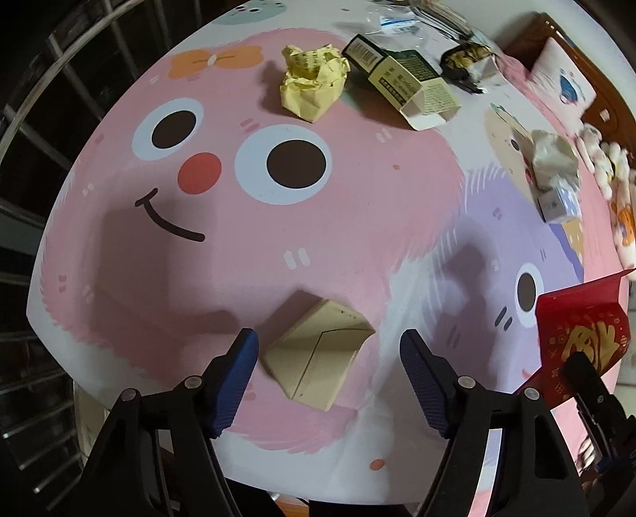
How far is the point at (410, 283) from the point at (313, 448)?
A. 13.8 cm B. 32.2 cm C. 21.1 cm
A.
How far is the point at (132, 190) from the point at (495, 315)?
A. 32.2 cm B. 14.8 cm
A.
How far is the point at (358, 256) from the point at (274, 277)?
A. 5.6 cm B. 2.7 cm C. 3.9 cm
A.
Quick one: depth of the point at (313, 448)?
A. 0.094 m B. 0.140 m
B.
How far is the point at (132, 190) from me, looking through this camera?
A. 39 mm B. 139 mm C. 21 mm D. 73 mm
B.
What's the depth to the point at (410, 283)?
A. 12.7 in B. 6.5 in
B.
